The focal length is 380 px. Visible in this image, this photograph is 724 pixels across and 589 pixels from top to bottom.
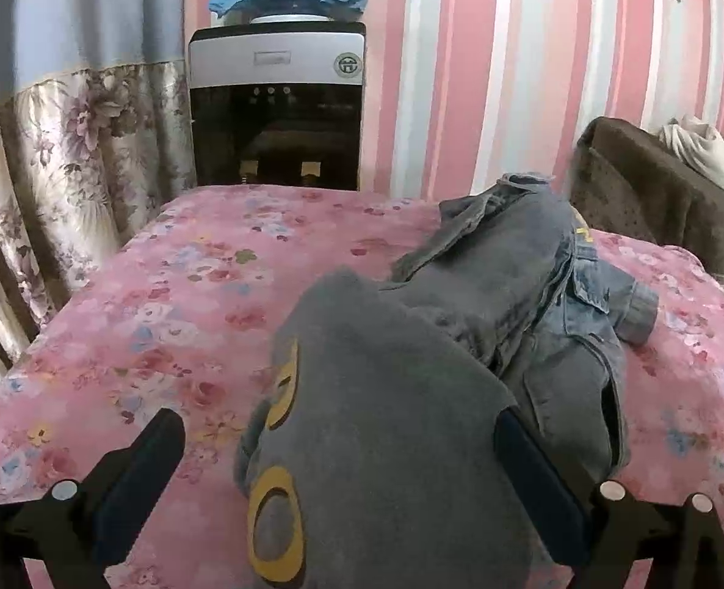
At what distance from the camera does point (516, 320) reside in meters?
0.171

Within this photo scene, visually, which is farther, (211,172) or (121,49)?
(211,172)

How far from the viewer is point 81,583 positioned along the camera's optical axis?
0.034 meters

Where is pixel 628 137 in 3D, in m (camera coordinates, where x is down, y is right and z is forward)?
(-0.395, 0.675, 0.711)

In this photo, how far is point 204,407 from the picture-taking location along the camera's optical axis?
0.237 meters

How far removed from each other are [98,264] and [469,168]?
3.109 ft

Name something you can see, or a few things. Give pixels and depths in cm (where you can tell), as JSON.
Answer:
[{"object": "pink floral table", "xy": [141, 355], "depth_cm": 26.7}, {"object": "water dispenser", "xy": [276, 111]}, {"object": "crumpled blue denim jacket", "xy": [538, 307]}]

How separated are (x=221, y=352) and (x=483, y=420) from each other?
230mm

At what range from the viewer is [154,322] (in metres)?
0.302

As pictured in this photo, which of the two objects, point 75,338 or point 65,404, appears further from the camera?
point 75,338

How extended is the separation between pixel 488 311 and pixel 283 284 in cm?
24.7

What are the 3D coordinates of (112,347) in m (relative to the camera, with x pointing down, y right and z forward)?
(0.044, -0.214, 0.270)

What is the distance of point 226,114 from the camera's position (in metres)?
0.653

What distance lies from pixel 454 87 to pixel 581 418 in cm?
96.1

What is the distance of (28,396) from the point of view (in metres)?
0.207

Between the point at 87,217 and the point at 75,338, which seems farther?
the point at 87,217

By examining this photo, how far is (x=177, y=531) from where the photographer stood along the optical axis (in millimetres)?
161

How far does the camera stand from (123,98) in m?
0.543
